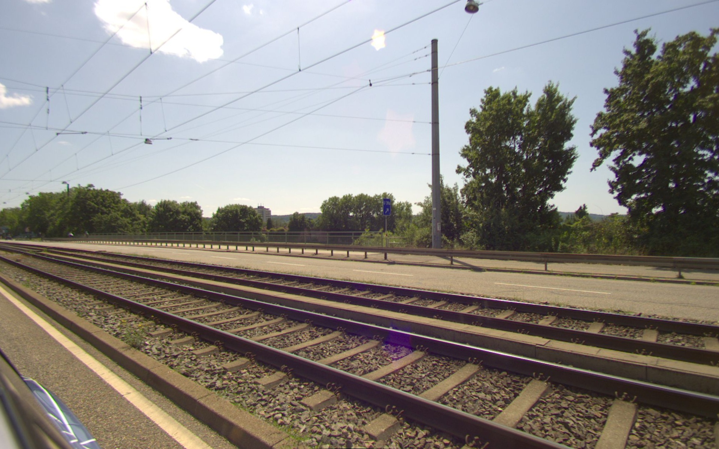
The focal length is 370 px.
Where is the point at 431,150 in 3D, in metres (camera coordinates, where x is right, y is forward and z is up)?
(4.65, 22.38, 4.21)

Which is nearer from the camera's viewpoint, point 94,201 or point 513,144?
point 513,144

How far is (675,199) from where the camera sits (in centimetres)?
1609

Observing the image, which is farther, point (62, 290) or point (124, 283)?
point (124, 283)

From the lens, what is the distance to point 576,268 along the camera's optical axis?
15.5m

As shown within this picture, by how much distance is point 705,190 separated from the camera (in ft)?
55.4

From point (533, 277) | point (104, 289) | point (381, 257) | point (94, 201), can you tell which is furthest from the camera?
point (94, 201)

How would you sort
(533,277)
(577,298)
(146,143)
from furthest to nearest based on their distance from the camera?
(146,143)
(533,277)
(577,298)

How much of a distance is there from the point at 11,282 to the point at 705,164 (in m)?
25.1

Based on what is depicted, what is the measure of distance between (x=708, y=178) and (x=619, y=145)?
463 centimetres

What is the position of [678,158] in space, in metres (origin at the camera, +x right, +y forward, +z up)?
(13.85, 15.95, 2.69)

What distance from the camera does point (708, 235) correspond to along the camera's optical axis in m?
15.2

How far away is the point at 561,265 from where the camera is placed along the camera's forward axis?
16.8 meters

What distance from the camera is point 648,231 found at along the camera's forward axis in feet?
64.1

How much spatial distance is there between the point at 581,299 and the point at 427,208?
15.9m

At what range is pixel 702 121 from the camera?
17.4m

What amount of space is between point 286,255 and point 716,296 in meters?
20.5

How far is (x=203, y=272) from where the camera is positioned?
13.6m

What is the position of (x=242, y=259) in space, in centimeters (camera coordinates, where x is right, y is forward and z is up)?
(-685, 2285, -213)

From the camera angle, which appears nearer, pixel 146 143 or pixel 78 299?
pixel 78 299

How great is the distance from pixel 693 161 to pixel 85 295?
21425 millimetres

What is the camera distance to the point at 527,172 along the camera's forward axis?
72.1 ft

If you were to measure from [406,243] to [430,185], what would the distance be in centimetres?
421
